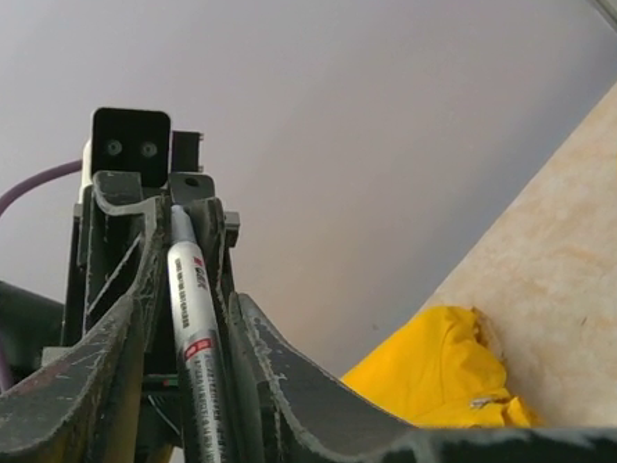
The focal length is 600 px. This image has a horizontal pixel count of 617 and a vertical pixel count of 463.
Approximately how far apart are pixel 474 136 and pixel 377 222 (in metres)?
0.169

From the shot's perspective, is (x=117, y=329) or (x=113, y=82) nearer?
(x=117, y=329)

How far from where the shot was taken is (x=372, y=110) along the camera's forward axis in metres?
0.778

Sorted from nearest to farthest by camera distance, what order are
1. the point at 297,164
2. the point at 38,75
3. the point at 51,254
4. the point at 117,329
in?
the point at 117,329 < the point at 38,75 < the point at 51,254 < the point at 297,164

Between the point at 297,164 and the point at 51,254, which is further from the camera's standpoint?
the point at 297,164

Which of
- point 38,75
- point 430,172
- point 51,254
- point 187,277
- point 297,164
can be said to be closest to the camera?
point 187,277

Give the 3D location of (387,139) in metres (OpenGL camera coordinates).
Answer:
(0.097, 0.118, -0.793)

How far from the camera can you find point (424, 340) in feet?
2.145

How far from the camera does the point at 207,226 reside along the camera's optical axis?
17.8 cm

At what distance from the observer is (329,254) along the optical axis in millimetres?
805

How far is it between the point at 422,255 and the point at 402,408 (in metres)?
0.273

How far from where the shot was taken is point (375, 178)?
80.0 centimetres

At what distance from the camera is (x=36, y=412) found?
2.84 inches

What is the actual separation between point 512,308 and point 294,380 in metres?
0.633

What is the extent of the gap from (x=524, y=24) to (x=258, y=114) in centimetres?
36.3

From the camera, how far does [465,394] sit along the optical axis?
1.819ft

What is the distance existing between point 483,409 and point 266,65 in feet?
1.453

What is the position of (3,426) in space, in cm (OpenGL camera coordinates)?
(-3.5, -2.3, -6.5)

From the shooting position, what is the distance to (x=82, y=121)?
2.203 ft

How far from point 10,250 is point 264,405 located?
68.2 cm

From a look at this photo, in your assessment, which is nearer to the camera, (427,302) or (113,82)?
(113,82)

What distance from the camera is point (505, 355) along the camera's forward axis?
64.9cm

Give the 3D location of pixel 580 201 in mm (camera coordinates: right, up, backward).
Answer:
(293, 33, -716)
